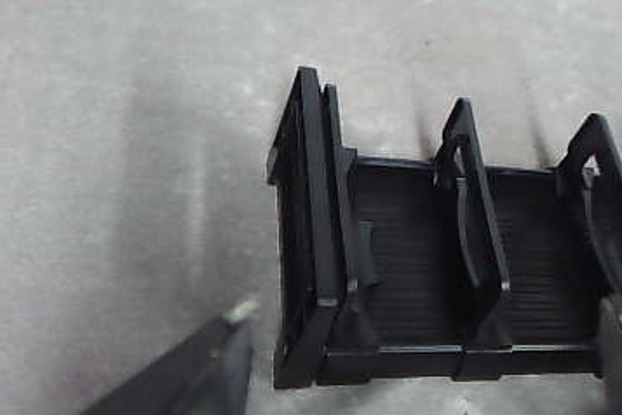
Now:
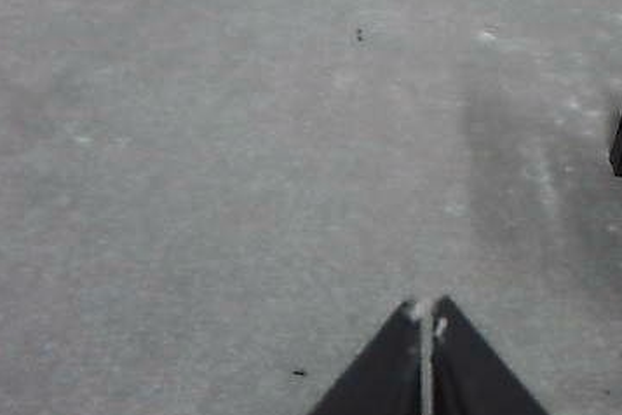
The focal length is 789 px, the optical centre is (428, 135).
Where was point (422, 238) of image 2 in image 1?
[58, 274]
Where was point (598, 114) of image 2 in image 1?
[268, 104]
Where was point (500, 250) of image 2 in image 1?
[135, 284]
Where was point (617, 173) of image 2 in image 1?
[269, 182]
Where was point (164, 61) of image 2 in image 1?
out of view
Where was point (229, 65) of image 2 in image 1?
out of view
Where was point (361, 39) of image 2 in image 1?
out of view
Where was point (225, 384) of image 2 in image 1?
out of view
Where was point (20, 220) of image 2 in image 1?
out of view
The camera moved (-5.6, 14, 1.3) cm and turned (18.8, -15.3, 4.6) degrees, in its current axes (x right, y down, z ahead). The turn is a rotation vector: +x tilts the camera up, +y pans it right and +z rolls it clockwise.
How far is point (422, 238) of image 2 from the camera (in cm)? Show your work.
In image 1: (58, 274)
Lens distortion: small
With the camera's turn undone = (58, 274) rotated by (-18.8, 15.3, -4.6) degrees = (287, 567)
Disparity in y = 567 - 238 = 329 px
Pixels from centre = 567 - 135 = 432 px
Depth = (focal length * move down - pixels from centre * move ahead) / disparity = (789 * 14 - 432 * 1.3) / 329 = (11046 - 561.6) / 329 = 10484.4 / 329 = 31.9 cm
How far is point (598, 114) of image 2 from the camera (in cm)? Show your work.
In image 1: (268, 104)
Lens distortion: small
With the camera's turn undone = (268, 104) rotated by (-18.8, 15.3, -4.6) degrees = (489, 374)
Disparity in y = 374 - 114 = 260 px
Pixels from centre = 374 - 135 = 239 px
Depth = (focal length * move down - pixels from centre * move ahead) / disparity = (789 * 14 - 239 * 1.3) / 260 = (11046 - 310.7) / 260 = 10735.3 / 260 = 41.3 cm
